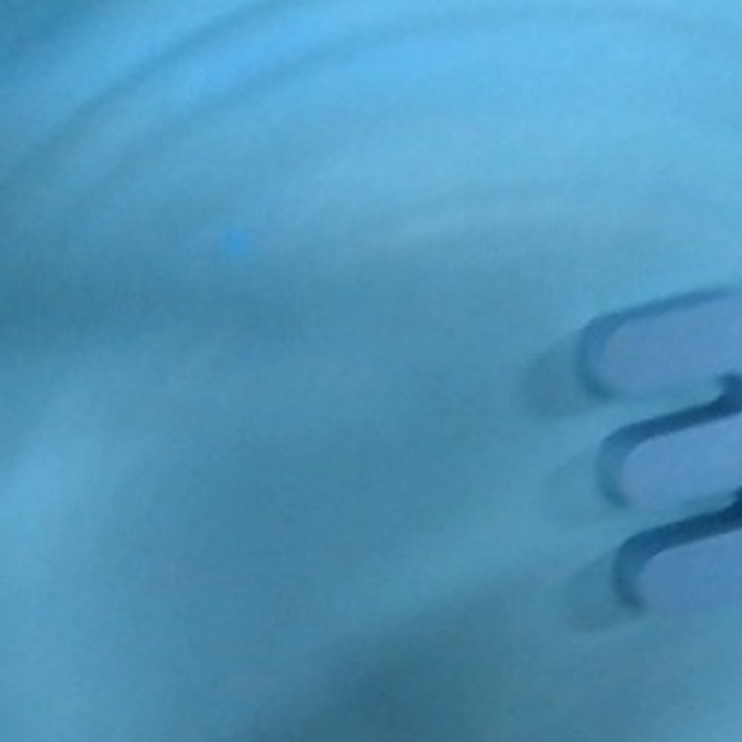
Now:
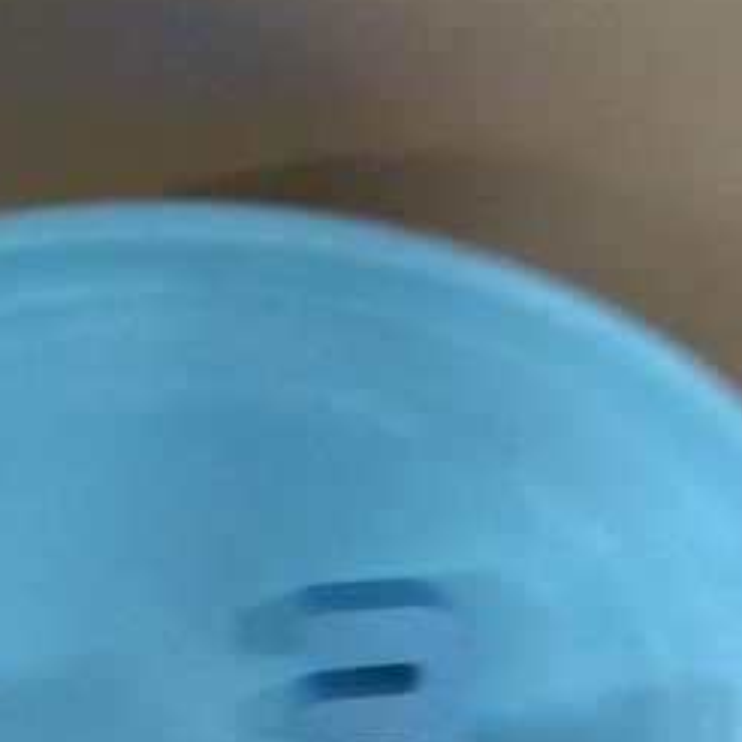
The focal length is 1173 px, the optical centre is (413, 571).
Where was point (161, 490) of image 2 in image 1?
[420, 210]
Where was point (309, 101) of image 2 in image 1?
out of view
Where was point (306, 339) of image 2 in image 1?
out of view
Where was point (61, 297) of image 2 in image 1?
out of view
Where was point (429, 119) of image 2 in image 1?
out of view
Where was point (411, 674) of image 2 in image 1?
out of view
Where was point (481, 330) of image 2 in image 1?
out of view
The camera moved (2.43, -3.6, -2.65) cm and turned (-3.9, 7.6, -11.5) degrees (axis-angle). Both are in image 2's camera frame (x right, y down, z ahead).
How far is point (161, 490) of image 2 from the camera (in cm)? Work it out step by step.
Match in image 1: (420, 210)
Lens distortion: small
With the camera's turn undone = (420, 210) rotated by (3.9, -7.6, 11.5) degrees = (345, 113)
Shift in y = 113 - 490 = -377 px
Pixels from centre = 113 - 571 = -458 px
Depth = (focal length · move down - pixels from centre · move ahead) / shift = (1173 · (-3.6) - (-458) · (-2.65)) / (-377) = (-4222.8 - 1213.7) / (-377) = -5436.5 / (-377) = 14.4 cm
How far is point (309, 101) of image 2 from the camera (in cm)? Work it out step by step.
Match in image 1: out of view, so can't triangulate
Depth ≈ 13.0 cm
